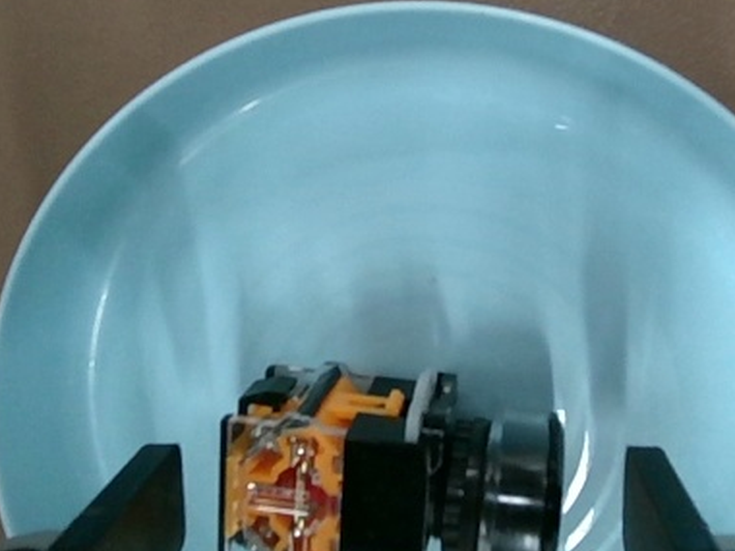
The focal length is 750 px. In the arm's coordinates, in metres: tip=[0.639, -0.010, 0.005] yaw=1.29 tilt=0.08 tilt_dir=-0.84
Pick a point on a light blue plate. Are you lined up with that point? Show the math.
Light blue plate: at (407, 157)
Spot straight below the gripper: (403, 487)
Error right in the picture ~ 0.001 m
Error up in the picture ~ 0.072 m
Picture right, in the arm's axes = (cos(yaw), sin(yaw)) = (cos(1.29), sin(1.29)) = (0.277, 0.961)
Picture up, in the arm's axes = (-sin(yaw), cos(yaw)) = (-0.961, 0.277)
Move = error right * picture right + error up * picture up = 0.001 * (0.277, 0.961) + 0.072 * (-0.961, 0.277) = (-0.069, 0.021) m
New position = tip + move = (0.639, -0.010) + (-0.069, 0.021) = (0.570, 0.011) m
Distance to move = sqrt((-0.069)**2 + 0.021**2) = 0.072 m
Lined up (within 0.02 m)? 0.072 >= 0.02, so no
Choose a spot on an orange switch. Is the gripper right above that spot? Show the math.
Orange switch: at (387, 490)
Spot straight below the gripper: (403, 487)
Error right in the picture ~ -0.001 m
Error up in the picture ~ 0.010 m
Picture right, in the arm's axes = (cos(yaw), sin(yaw)) = (cos(1.29), sin(1.29)) = (0.277, 0.961)
Picture up, in the arm's axes = (-sin(yaw), cos(yaw)) = (-0.961, 0.277)
Move = error right * picture right + error up * picture up = -0.001 * (0.277, 0.961) + 0.010 * (-0.961, 0.277) = (-0.010, 0.002) m
New position = tip + move = (0.639, -0.010) + (-0.010, 0.002) = (0.629, -0.008) m
Distance to move = sqrt((-0.010)**2 + 0.002**2) = 0.010 m
Lined up (within 0.02 m)? 0.010 < 0.02, so yes
